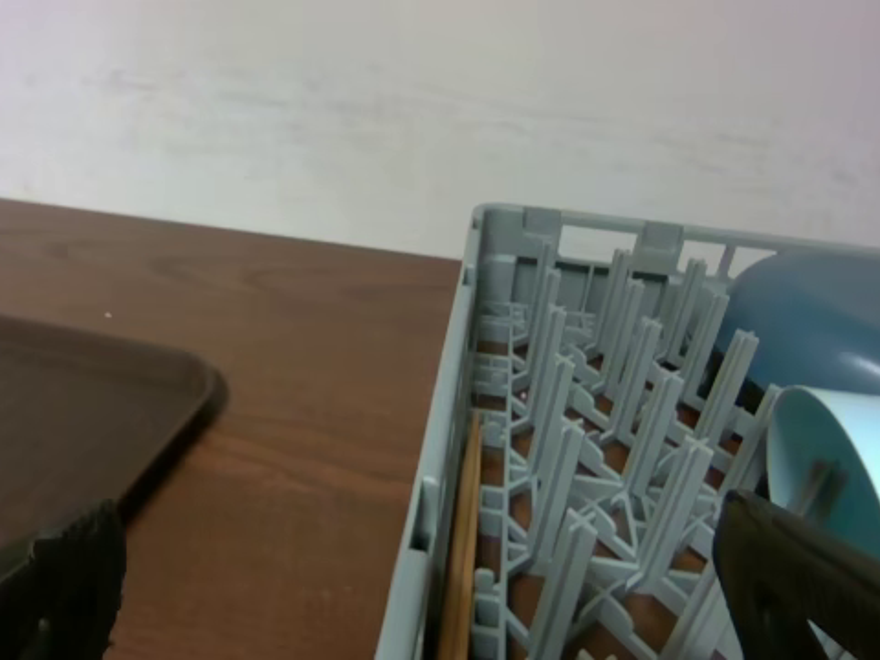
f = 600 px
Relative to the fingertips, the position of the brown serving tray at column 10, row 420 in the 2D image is higher.
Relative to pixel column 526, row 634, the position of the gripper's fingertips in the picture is higher.
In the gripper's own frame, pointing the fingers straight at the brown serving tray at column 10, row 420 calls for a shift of 24.5 centimeters left and 12.8 centimeters down.
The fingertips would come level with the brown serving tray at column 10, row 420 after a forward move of 22.7 centimeters.
